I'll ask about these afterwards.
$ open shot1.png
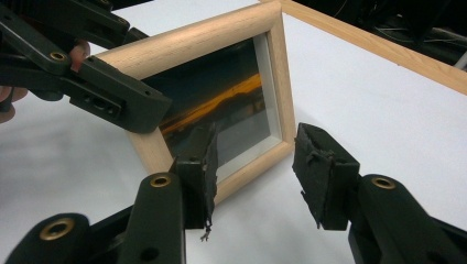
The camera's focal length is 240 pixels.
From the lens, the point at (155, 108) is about 3.5 in away.
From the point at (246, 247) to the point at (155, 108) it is 5.0 in.
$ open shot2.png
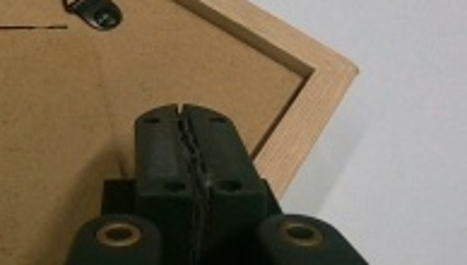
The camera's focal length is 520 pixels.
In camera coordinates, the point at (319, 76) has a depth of 5.6 in.
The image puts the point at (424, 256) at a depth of 6.2 in.
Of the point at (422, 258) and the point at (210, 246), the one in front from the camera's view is the point at (210, 246).
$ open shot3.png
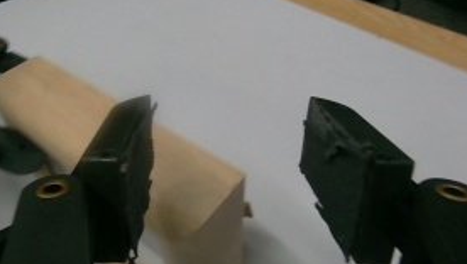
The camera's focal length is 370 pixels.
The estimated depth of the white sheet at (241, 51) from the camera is 14.8 in.
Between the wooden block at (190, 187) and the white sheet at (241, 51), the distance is 10.7 in.
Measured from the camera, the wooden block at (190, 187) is 5.0 in away.
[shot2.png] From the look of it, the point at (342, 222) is 6.1 in from the camera.
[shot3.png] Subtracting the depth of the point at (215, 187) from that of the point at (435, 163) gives 6.0 in.
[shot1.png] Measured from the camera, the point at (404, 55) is 14.7 in away.
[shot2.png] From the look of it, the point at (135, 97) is 5.0 in from the camera.
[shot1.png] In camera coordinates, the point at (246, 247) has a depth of 6.6 in.
